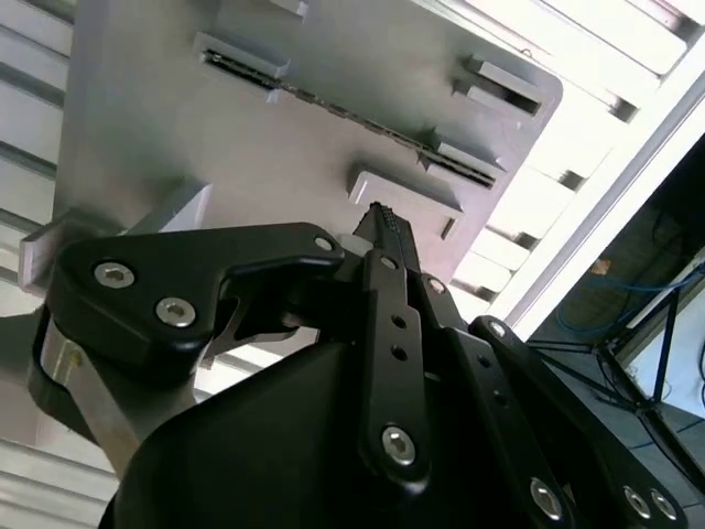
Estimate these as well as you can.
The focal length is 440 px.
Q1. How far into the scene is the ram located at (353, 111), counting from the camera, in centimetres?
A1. 20.7 cm from the camera.

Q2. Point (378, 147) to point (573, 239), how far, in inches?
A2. approx 4.9 in

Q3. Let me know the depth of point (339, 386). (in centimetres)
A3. The camera is 8.2 cm from point (339, 386).

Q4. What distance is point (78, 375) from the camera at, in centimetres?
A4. Depth: 7.7 cm.

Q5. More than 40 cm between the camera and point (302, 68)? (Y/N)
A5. N

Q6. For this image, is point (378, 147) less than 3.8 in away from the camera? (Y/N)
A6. N

